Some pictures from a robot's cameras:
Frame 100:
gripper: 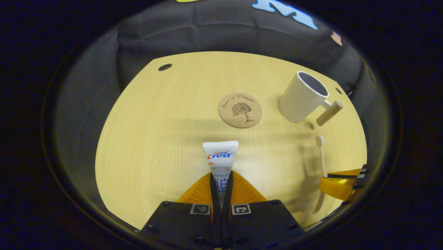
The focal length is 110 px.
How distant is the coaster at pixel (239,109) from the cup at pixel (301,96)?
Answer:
13.1 cm
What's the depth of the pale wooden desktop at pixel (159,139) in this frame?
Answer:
18.6 cm
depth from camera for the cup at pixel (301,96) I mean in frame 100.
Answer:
15.6 cm
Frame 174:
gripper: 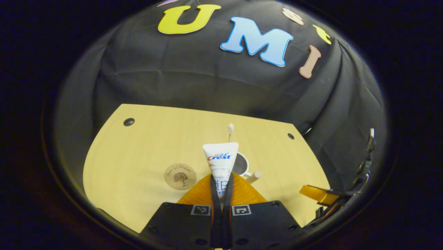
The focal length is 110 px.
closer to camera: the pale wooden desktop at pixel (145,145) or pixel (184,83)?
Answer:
The pale wooden desktop at pixel (145,145)
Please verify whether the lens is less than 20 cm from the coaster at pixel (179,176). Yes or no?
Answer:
No
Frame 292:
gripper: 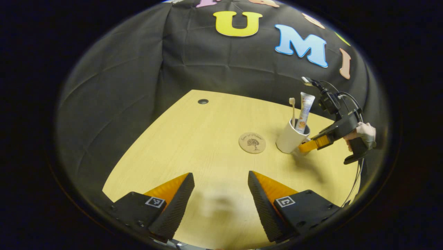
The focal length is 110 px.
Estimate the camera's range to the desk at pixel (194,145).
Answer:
30.8 cm
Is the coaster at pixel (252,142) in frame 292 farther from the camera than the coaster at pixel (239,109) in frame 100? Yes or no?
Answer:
Yes
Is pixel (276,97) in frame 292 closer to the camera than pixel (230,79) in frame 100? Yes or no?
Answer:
No
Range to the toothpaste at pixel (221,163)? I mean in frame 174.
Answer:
13.5 cm
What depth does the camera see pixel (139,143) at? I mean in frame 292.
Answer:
28.8 cm
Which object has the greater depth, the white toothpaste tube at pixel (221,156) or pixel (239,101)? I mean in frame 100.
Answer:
Pixel (239,101)
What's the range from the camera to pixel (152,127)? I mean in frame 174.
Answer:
34.9 cm
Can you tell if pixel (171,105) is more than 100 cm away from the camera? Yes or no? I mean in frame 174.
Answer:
No
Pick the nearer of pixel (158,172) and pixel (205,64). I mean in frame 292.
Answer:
Pixel (158,172)
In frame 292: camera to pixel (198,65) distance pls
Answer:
68.5 cm
